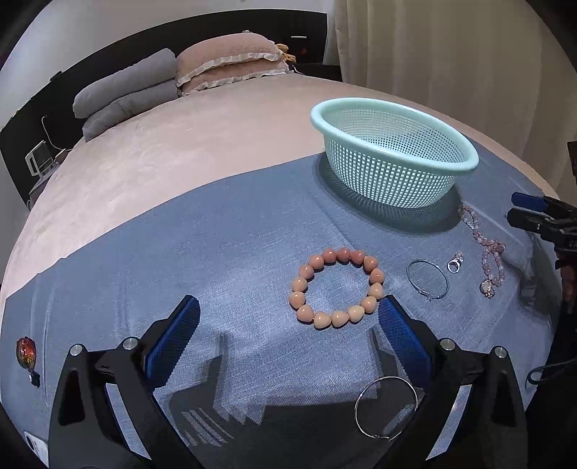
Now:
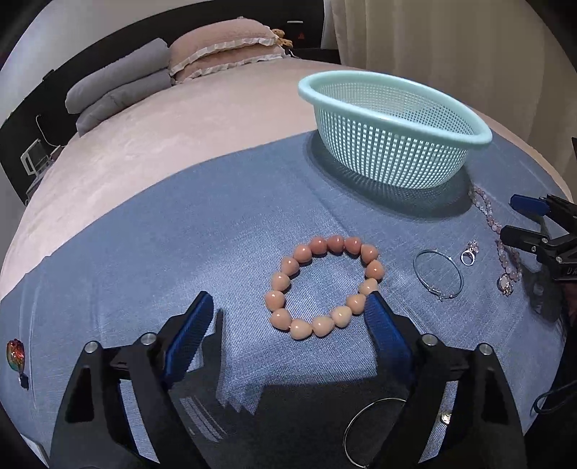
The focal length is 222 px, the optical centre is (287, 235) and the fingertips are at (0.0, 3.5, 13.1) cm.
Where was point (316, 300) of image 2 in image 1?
[328, 299]
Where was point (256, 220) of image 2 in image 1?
[274, 233]
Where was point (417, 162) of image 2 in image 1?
[411, 186]
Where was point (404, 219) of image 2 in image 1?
[400, 235]
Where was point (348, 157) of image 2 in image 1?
[353, 181]
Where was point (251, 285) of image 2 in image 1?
[274, 287]
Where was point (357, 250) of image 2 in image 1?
[361, 260]
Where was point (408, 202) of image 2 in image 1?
[403, 220]
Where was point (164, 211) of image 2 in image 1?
[186, 221]
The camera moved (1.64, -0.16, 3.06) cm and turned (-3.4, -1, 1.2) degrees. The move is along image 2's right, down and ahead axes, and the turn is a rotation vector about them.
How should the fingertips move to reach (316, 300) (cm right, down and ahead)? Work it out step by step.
Match in image 1: (328, 299)
Lens distortion: small
With the camera's turn undone = (328, 299) rotated by (3.4, 1, -1.2) degrees = (333, 284)
Disparity in x = 333 − 316 = 17 px
Pixels from centre = 333 − 287 = 46 px
Depth = (focal length × move right − pixels from centre × move ahead) / disparity = (222 × 1.64 − 46 × 3.06) / 17 = (364.08 − 140.76) / 17 = 223.32 / 17 = 13.1 cm
Right of the camera ≈ 1.7 cm
Down from the camera ≈ 4.0 cm
Offset = (right, down, depth) − fingertips = (1.7, 4.0, 13.1) − (0.0, 3.5, 13.1) = (1.7, 0.5, 0.0) cm
Would closing now pinch that exact spot? yes
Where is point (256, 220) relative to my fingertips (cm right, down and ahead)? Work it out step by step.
Match in image 1: (274, 233)
Lens distortion: small
With the camera's turn undone = (274, 233) rotated by (3.4, 1, -1.2) degrees = (278, 220)
Disparity in x = 278 − 256 = 22 px
Pixels from centre = 278 − 287 = -9 px
Depth = (focal length × move right − pixels from centre × move ahead) / disparity = (222 × 1.64 − (-9) × 3.06) / 22 = (364.08 − (-27.54)) / 22 = 391.62 / 22 = 17.8 cm
Right of the camera = (x − centre x) × depth / focal length = (256 − 287) × 17.8 / 222 = -2.5 cm
Down from the camera = (y − centre y) × depth / focal length = (220 − 235) × 17.8 / 222 = -1.2 cm
Offset = (right, down, depth) − fingertips = (-2.5, -1.2, 17.8) − (0.0, 3.5, 13.1) = (-2.5, -4.7, 4.7) cm
Would closing now pinch that exact spot? no
